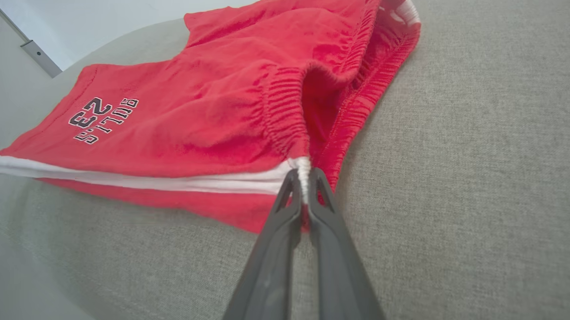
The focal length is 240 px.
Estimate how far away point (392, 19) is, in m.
0.190
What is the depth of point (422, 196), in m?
0.125
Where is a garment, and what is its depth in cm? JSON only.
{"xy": [219, 101], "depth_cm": 14.7}
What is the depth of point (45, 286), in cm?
15.7
